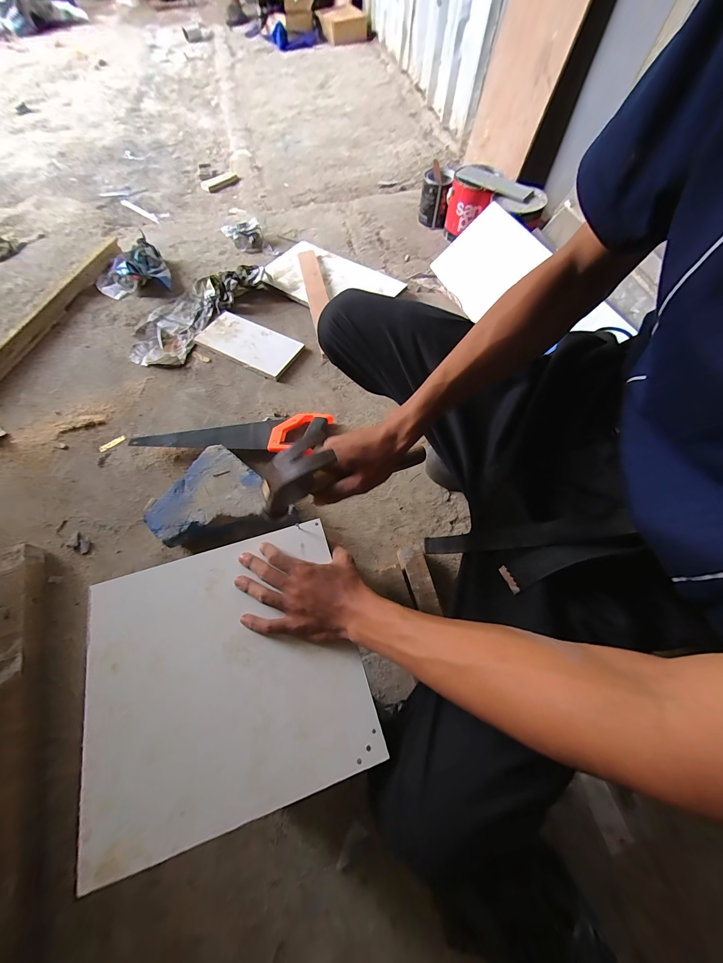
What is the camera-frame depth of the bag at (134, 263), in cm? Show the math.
Edges: (103, 294), (159, 251)
True size parallel to the image plane ≈ 21.4 cm
Size in the image = √((159 − 103)² + (294 − 251)²) = 71 px
Focal length ≈ 310 px
Distance = focal length × true size ÷ size in the image = 310 × 21.4 ÷ 71 = 93.4 cm
